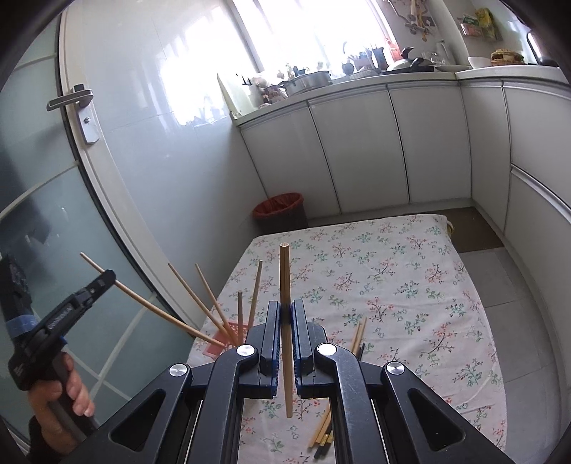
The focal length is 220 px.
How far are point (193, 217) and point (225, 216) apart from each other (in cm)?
16.7

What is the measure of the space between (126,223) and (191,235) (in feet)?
1.023

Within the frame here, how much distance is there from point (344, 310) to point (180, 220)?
0.537 metres

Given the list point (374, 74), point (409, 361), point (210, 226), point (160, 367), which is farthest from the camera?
point (374, 74)

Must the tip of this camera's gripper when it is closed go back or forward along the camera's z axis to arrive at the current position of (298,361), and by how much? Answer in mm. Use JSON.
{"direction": "back", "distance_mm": 52}

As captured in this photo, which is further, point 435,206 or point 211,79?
point 435,206

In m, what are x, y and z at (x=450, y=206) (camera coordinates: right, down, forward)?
(0.967, -0.256, 1.016)

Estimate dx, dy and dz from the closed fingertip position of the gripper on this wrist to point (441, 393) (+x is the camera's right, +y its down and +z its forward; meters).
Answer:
(0.222, 0.170, 0.074)

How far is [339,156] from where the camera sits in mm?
959

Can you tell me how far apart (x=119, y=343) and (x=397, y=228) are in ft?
2.338

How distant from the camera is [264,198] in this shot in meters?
1.124

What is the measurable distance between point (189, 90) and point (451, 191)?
1331mm

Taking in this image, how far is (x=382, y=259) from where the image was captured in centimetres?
48.4

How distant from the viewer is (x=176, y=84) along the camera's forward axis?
577 mm

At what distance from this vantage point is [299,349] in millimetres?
83

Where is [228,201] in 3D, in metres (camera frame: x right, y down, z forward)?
(-0.234, -0.194, 0.855)

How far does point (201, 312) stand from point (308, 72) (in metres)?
1.184

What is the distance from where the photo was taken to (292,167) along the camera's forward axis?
1.046m

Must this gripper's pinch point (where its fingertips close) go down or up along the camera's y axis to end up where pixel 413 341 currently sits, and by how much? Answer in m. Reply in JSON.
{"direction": "down", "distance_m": 0.116}

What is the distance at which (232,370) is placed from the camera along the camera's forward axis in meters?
0.068

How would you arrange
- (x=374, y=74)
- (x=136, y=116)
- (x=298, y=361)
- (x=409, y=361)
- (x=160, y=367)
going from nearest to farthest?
(x=298, y=361) < (x=409, y=361) < (x=160, y=367) < (x=136, y=116) < (x=374, y=74)

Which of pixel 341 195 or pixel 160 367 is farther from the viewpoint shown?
pixel 341 195

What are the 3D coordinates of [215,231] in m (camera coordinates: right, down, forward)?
(-0.259, -0.068, 0.771)

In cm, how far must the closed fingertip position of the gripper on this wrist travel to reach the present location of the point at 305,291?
37.0

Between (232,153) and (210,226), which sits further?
(232,153)

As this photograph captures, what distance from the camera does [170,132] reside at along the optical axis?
581mm

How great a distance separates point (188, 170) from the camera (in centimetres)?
66.4
